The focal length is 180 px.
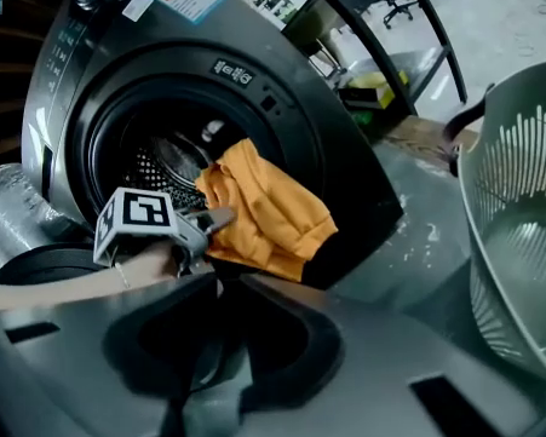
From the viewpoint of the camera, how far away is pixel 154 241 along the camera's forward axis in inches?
7.28

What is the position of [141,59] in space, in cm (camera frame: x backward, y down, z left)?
(-14.4, -21.0, 16.9)

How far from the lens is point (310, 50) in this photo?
79.2 cm

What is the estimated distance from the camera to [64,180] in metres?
0.213

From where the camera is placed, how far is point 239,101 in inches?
8.63

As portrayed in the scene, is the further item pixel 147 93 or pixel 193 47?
pixel 147 93

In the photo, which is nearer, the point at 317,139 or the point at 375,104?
the point at 317,139

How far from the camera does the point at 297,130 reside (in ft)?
0.846

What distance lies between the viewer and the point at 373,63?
0.794 m

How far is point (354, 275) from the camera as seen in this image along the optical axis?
490 mm

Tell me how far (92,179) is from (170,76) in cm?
25.2

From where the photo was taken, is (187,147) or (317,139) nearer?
(317,139)

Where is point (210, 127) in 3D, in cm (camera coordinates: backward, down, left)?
(-64.1, -36.5, 24.6)

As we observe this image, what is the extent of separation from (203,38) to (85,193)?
367mm

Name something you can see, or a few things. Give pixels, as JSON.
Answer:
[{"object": "green laundry basket", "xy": [544, 249]}]

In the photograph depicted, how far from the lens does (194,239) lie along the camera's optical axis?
0.202m

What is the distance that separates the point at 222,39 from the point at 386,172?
2.012 ft

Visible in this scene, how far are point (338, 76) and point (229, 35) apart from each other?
0.950 meters
